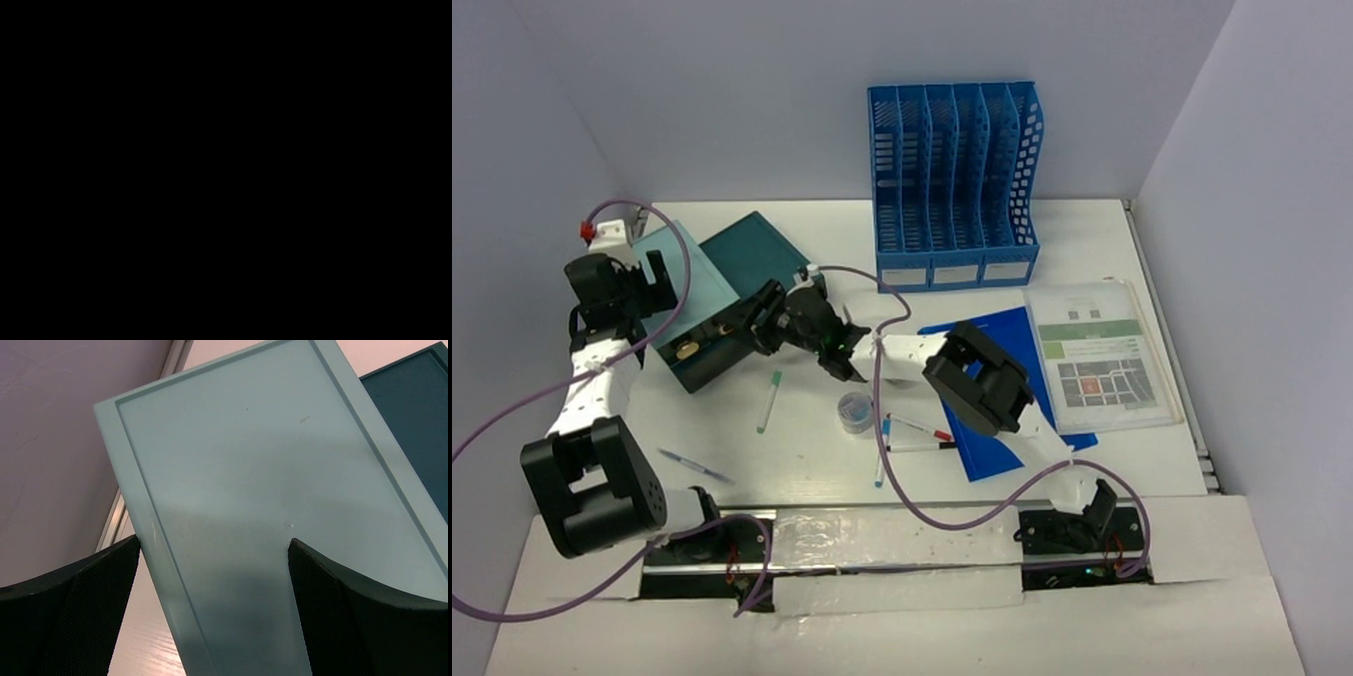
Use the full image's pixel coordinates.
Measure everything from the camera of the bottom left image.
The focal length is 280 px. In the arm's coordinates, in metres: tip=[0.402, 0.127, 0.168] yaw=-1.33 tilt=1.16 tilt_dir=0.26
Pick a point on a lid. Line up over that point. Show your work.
Lid: at (266, 474)
Going straight down, the gripper lands at: (212, 542)
Gap right in the picture ≈ 0.030 m
Gap up in the picture ≈ 0.039 m
Picture right, in the arm's axes = (cos(yaw), sin(yaw)) = (cos(-1.33), sin(-1.33)) = (0.238, -0.971)
Picture up, in the arm's axes = (-sin(yaw), cos(yaw)) = (0.971, 0.238)
Move = gap right * picture right + gap up * picture up = 0.030 * (0.238, -0.971) + 0.039 * (0.971, 0.238) = (0.045, -0.020) m
Goal = tip + move = (0.402, 0.127) + (0.045, -0.020) = (0.447, 0.107) m
Distance to move = sqrt(0.045^2 + (-0.020)^2) = 0.049 m
Lined up to begin with (within 0.02 m)? 0.049 >= 0.02, so no
